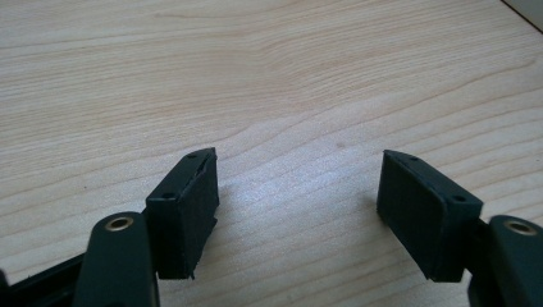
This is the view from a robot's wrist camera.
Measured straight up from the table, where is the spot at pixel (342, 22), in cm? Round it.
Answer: roughly 0 cm
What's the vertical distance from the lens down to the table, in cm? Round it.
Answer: roughly 11 cm
